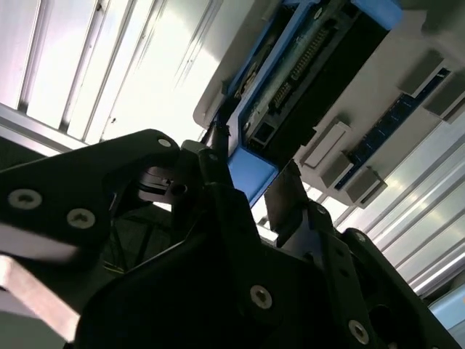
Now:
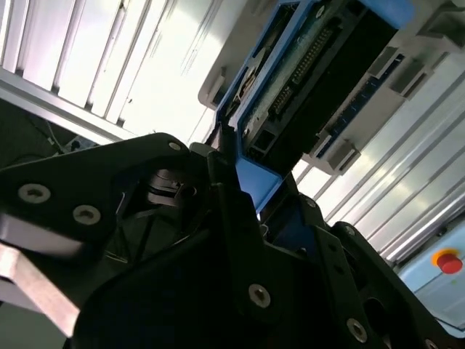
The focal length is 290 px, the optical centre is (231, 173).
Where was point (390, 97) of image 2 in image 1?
[424, 118]
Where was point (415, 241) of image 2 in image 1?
[443, 276]
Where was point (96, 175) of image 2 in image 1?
on the gripper
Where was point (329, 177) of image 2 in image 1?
[347, 207]
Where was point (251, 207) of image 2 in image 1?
on the gripper
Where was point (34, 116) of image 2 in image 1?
hidden
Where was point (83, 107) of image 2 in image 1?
[57, 129]
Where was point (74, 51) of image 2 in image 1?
[43, 62]
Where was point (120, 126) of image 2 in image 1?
hidden
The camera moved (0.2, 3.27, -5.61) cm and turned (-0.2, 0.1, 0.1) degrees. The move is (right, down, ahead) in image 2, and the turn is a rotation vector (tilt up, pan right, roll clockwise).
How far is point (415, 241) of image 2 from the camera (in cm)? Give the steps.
Same point in image 1: (443, 276)
Lens distortion: small
With the camera's turn undone = (443, 276) rotated by (0.2, -0.1, -0.1) degrees = (442, 274)
Disparity in y = 274 - 241 = 33 px
Pixels from centre = 274 - 173 = 101 px
Depth = (focal length * move down - pixels from centre * move ahead) / disparity = (290 * 3.27 - 101 * (-5.61)) / 33 = (948.3 - (-566.61)) / 33 = 1514.91 / 33 = 45.9 cm
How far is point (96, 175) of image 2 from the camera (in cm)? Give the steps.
Same point in image 1: it moves with the camera, so can't triangulate
Estimated depth ~ 7.7 cm
